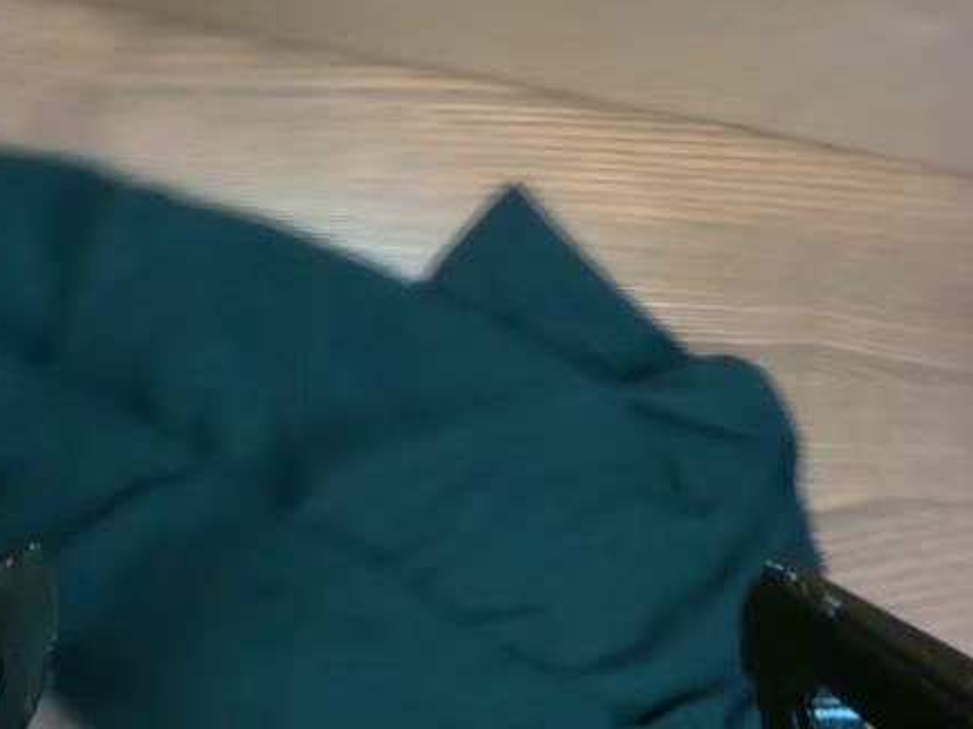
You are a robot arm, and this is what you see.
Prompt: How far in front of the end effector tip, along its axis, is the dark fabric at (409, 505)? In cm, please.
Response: 22.5 centimeters

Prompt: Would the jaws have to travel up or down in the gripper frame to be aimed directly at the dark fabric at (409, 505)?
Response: down

